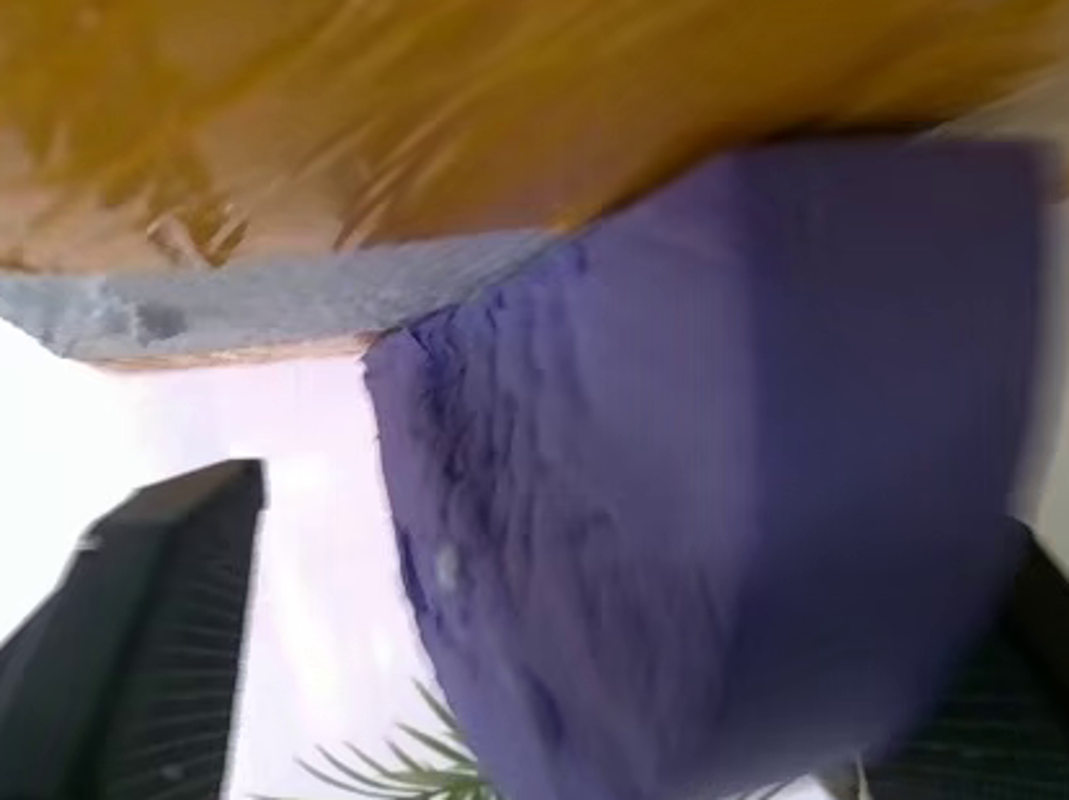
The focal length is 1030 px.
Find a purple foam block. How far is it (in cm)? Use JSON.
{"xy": [703, 455], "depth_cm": 6.1}
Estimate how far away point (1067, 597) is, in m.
0.07
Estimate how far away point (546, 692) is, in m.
0.09
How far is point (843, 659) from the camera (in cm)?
6.4
